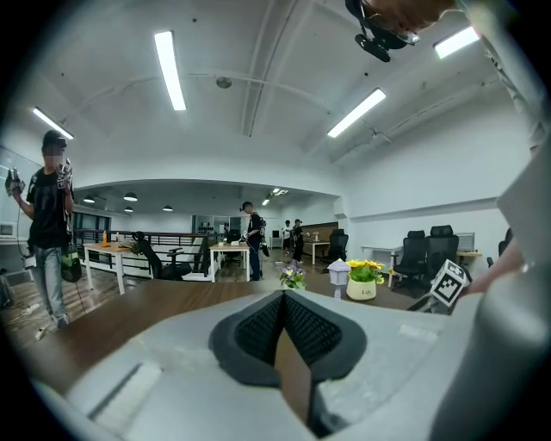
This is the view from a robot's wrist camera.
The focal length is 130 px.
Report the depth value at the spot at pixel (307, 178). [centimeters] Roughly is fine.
Estimated at 312 centimeters.
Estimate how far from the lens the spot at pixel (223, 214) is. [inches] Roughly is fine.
190 inches, roughly.
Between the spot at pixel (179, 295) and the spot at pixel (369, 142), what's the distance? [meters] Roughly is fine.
About 3.60 meters.
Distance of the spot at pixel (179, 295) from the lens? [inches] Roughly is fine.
Roughly 17 inches.
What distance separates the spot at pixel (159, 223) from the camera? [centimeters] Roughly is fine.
That's 405 centimeters.
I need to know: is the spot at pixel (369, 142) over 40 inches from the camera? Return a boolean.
true
